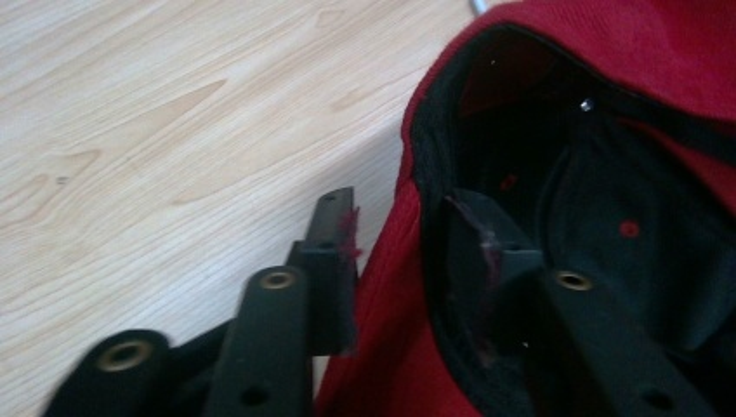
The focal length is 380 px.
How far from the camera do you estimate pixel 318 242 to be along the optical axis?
0.081 m

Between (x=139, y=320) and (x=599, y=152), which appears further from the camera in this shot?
(x=599, y=152)

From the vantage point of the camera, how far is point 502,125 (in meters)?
0.189

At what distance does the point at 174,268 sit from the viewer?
15.7 centimetres

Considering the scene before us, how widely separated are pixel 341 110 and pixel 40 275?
5.92 inches

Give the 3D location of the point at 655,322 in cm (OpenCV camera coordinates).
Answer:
(13.2, 5.2, 17.0)

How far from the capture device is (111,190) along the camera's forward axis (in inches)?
6.80

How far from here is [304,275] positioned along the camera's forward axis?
2.87 inches

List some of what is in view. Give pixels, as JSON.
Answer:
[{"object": "red cap", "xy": [608, 52]}]

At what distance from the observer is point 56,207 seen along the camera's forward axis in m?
0.169

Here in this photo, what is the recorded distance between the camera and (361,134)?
18.6 cm

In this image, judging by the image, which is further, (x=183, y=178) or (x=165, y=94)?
(x=165, y=94)

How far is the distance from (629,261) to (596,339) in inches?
5.87

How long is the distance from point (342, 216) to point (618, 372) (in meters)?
0.061

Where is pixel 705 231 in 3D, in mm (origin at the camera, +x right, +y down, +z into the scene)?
(159, 11, 175)

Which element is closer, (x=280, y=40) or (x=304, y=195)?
(x=304, y=195)

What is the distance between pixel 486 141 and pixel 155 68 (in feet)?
0.596

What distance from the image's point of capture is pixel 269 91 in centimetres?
19.8
